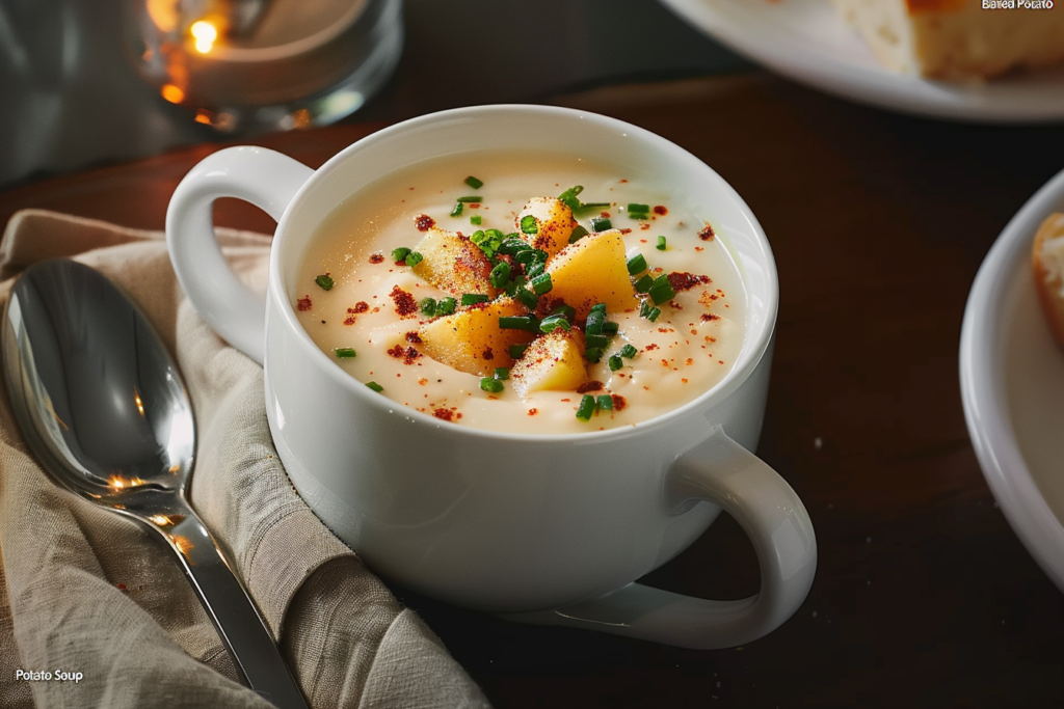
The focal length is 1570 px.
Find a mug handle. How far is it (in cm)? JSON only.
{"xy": [765, 533], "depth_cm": 34.8}
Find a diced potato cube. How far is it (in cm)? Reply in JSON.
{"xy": [475, 337], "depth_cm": 38.5}
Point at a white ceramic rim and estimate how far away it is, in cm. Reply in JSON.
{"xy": [378, 402], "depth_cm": 34.7}
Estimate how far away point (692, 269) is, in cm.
41.4
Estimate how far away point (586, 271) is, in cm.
39.7
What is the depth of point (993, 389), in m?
0.424
